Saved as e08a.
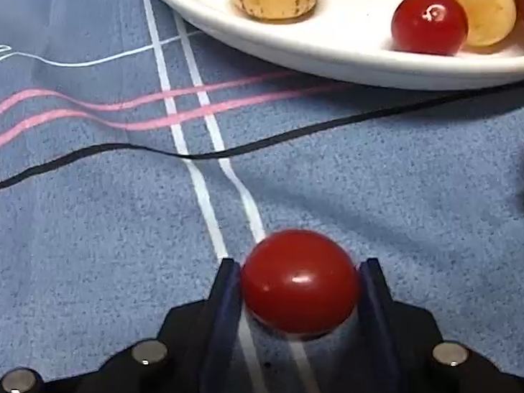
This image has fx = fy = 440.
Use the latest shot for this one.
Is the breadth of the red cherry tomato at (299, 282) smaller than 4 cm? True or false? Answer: True.
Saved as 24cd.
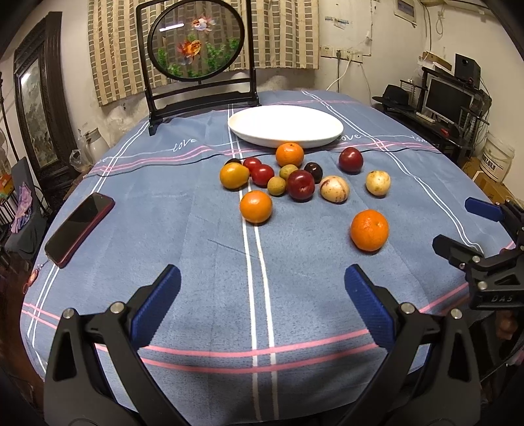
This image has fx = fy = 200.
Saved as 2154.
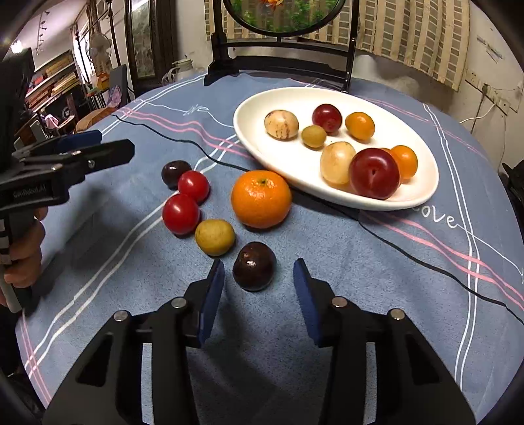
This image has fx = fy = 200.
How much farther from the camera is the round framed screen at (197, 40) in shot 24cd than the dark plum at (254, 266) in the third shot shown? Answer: 30.6 cm.
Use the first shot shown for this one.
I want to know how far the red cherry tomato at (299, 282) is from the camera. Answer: 10.5 cm.
